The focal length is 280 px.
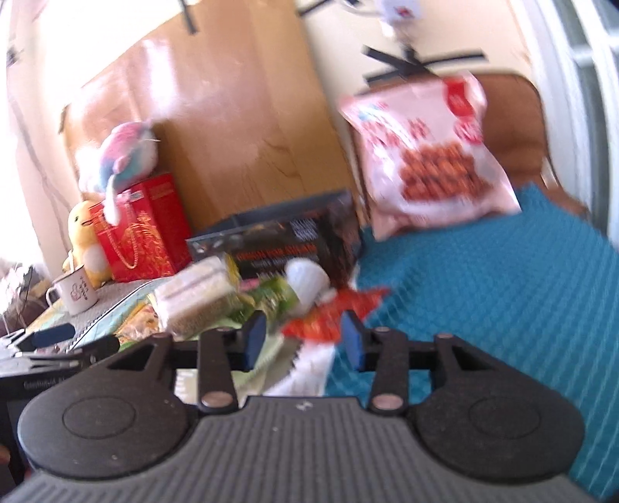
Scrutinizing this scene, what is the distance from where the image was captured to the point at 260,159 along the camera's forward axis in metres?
0.499

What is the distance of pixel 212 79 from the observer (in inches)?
17.84

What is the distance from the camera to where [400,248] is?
322mm

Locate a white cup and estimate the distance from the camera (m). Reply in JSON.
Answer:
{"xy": [308, 280], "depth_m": 0.275}

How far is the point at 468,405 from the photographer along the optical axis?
1.90 inches

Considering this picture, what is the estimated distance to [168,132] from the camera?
1.704ft

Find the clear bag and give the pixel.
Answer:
[194, 300]

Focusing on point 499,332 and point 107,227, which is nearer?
point 499,332

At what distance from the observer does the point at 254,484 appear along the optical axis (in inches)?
1.33

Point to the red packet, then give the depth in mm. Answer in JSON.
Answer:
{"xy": [329, 313], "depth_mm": 242}

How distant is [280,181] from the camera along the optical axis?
0.515 meters

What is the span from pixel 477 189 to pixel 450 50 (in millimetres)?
265

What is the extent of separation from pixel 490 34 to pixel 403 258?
448 mm

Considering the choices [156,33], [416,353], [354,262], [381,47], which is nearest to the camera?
[416,353]

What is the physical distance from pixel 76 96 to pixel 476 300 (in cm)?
95.0

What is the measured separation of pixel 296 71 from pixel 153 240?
1.323 ft

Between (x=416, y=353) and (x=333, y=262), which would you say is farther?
(x=333, y=262)

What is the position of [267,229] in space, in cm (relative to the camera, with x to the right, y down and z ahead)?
(-3.5, -1.9, 30.2)

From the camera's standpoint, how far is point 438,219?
0.332 metres

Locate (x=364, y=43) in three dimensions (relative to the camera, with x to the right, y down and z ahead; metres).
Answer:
(0.107, -0.342, 0.387)

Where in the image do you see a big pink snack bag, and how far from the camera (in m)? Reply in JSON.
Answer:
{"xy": [426, 158], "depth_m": 0.330}
